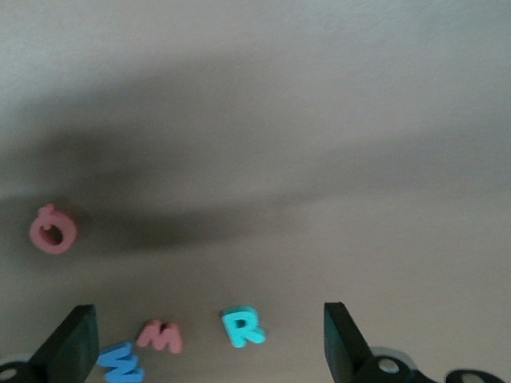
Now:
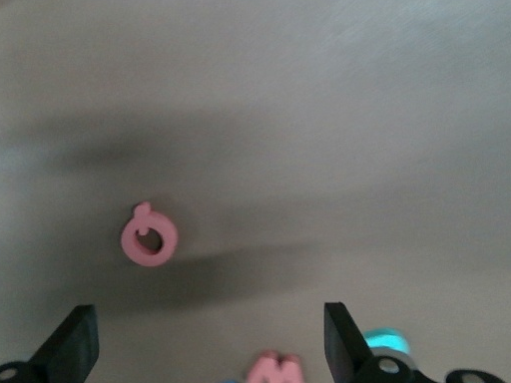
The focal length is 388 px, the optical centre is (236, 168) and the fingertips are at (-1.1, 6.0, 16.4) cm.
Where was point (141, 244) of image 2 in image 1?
[46, 237]
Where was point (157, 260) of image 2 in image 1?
[60, 249]
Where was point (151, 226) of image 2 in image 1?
[53, 223]
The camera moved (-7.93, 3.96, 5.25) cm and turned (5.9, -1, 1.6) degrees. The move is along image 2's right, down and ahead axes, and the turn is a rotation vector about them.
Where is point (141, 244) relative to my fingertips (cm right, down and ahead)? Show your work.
In image 1: (46, 237)
Lens distortion: small
With the camera's turn undone = (46, 237) rotated by (-5.9, 1, -1.6) degrees = (52, 284)
Shift in x = 52 − 141 = -89 px
Pixels from centre = 52 − 236 = -184 px
Depth = (focal length × move right − pixels from centre × move ahead) ÷ shift = (388 × (-7.93) − (-184) × 5.25) ÷ (-89) = (-3076.84 − (-966)) ÷ (-89) = -2110.84 ÷ (-89) = 23.7 cm
Right of the camera = (x − centre x) × depth ÷ focal length = (141 − 236) × 23.7 ÷ 388 = -5.8 cm
Down from the camera = (y − centre y) × depth ÷ focal length = (244 − 168) × 23.7 ÷ 388 = 4.6 cm
From the fingertips = (right, down, depth) − fingertips = (-5.8, 4.6, 23.7) − (-1.1, 6.0, 16.4) = (-4.7, -1.4, 7.3) cm
If I closed now, would that point be between the fingertips? no
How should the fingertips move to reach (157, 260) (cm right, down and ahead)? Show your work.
In image 1: (60, 249)
Lens distortion: small
With the camera's turn undone = (60, 249) rotated by (-5.9, 1, -1.6) degrees = (66, 296)
Shift in x = 66 − 157 = -91 px
Pixels from centre = 66 − 236 = -170 px
Depth = (focal length × move right − pixels from centre × move ahead) ÷ shift = (388 × (-7.93) − (-170) × 5.25) ÷ (-91) = (-3076.84 − (-892.5)) ÷ (-91) = -2184.34 ÷ (-91) = 24.0 cm
Right of the camera = (x − centre x) × depth ÷ focal length = (157 − 236) × 24.0 ÷ 388 = -4.9 cm
Down from the camera = (y − centre y) × depth ÷ focal length = (260 − 168) × 24.0 ÷ 388 = 5.7 cm
From the fingertips = (right, down, depth) − fingertips = (-4.9, 5.7, 24.0) − (-1.1, 6.0, 16.4) = (-3.8, -0.3, 7.6) cm
If I closed now, would that point be between the fingertips? no
